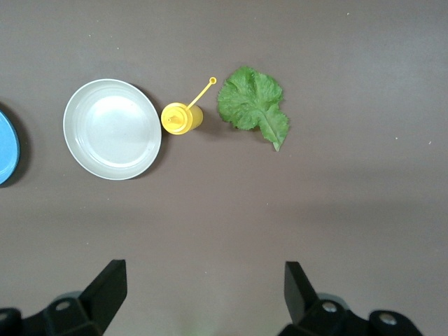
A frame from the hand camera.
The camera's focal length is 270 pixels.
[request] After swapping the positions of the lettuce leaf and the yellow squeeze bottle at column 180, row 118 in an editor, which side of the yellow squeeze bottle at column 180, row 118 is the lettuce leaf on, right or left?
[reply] left
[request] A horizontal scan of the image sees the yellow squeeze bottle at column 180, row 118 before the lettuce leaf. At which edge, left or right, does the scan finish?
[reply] right
